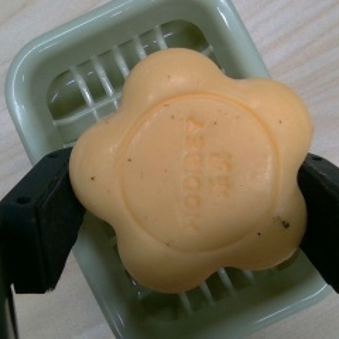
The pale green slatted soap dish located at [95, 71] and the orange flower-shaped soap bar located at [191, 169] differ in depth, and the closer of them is the orange flower-shaped soap bar.
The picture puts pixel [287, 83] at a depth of 13.4 cm.
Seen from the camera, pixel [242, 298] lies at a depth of 10.6 cm.
